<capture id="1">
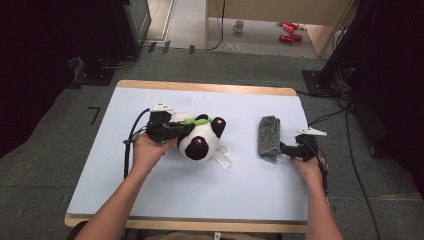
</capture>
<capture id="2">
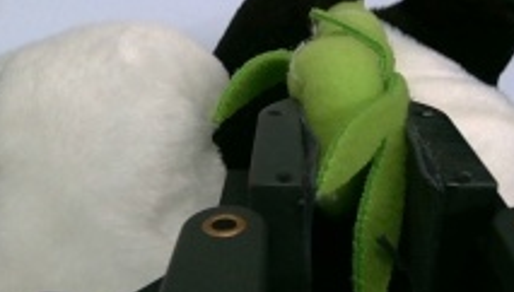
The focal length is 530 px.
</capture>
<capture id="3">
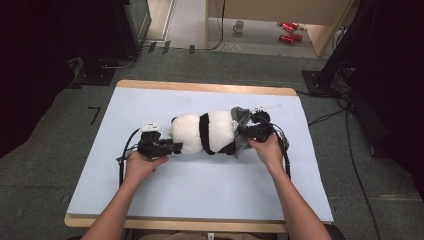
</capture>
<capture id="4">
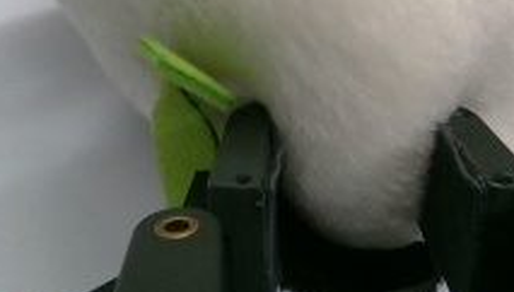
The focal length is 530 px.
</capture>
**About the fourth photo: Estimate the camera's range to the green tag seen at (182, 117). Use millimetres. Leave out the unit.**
108

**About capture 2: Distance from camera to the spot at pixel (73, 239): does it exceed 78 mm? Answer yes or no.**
Yes.

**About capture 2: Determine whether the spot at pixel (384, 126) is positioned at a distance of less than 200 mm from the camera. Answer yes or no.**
Yes.

